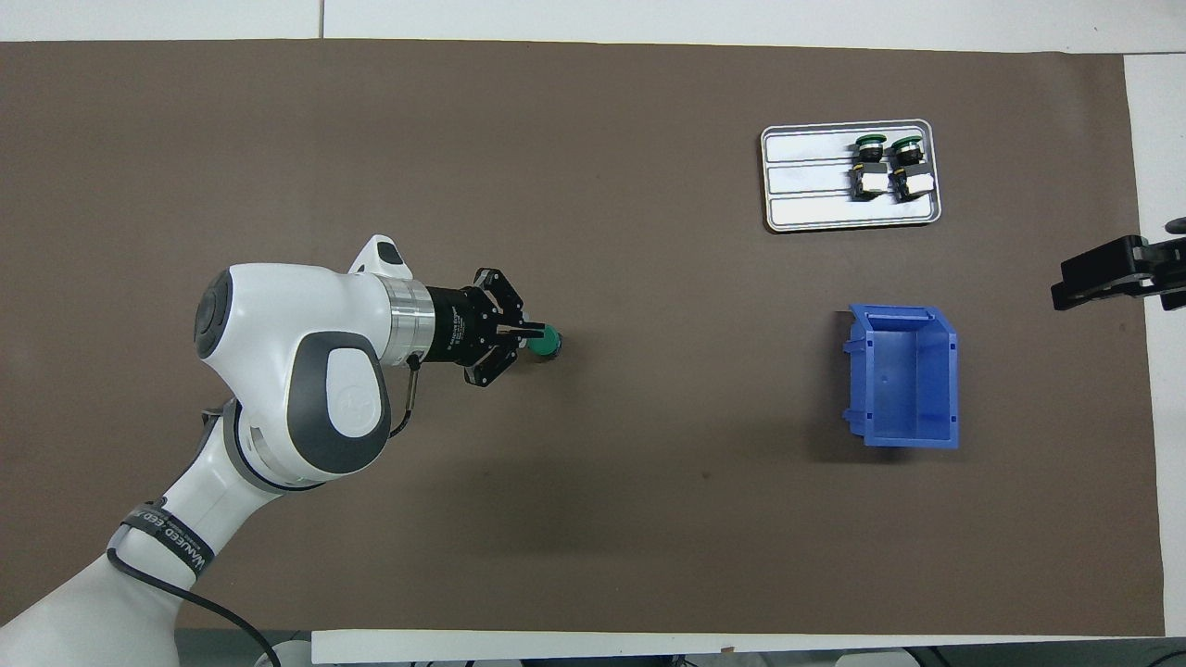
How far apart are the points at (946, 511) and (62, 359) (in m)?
1.190
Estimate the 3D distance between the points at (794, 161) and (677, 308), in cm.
26.2
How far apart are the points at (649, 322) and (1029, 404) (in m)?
0.518
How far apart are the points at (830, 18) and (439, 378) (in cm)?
73.9
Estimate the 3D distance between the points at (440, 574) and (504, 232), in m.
0.458
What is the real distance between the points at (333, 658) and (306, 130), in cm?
70.3
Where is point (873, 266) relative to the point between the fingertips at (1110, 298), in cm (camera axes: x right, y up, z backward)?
-4.4, 6.2, -33.8
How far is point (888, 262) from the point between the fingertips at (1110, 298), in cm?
34.9
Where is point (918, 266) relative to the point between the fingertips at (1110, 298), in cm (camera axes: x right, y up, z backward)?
2.3, 6.3, -34.8
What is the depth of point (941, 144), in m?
0.877
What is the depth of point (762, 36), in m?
0.890
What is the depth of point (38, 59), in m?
0.884
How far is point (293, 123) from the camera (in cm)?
87.6
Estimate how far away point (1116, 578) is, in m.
0.824
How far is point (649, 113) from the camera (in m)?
0.880
